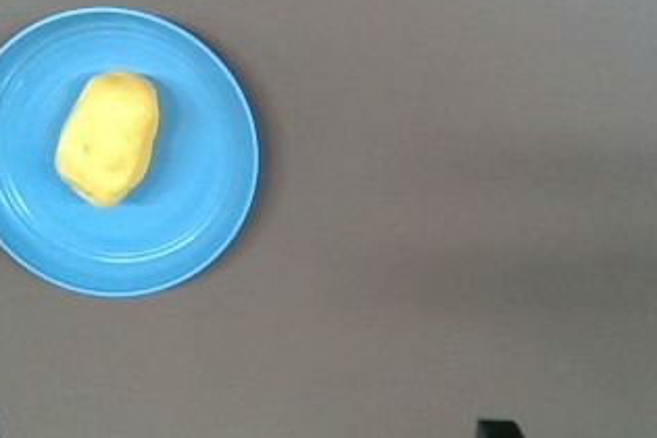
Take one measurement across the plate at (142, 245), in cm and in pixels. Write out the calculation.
Real size ~ 19.6 cm
Edges: (109, 9), (109, 295)
Size in pixels = 295 - 9 = 286 px
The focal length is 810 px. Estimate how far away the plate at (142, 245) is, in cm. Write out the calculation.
Distance from the camera = focal length * real size / size in pixels = 810 * 19.6 / 286 = 55.5 cm
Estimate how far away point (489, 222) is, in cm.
56.8
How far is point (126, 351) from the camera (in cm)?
58.7
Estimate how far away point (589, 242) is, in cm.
57.2
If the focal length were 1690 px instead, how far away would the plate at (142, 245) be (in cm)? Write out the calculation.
Distance from the camera = focal length * real size / size in pixels = 1690 * 19.6 / 286 = 115.8 cm
